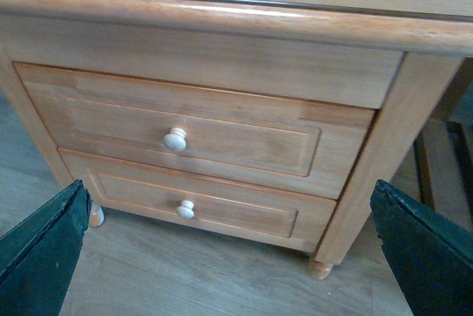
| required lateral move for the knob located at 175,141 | Left |
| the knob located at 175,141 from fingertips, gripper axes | 3.0 cm left, 14.3 cm down, 22.6 cm forward |
